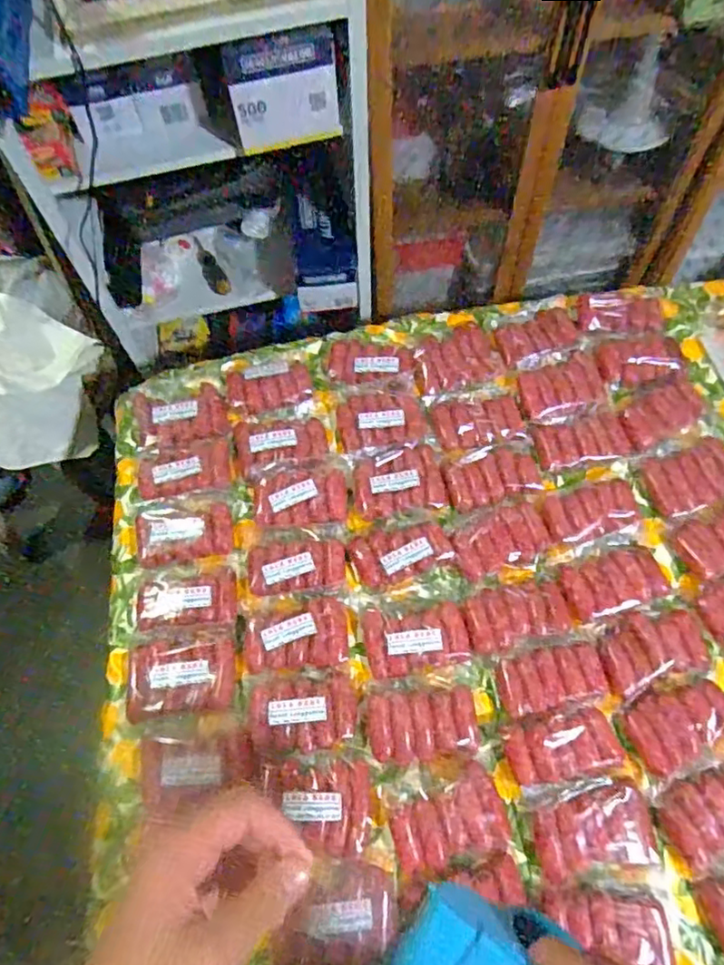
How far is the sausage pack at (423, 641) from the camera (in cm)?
77.6
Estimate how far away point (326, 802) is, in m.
0.688
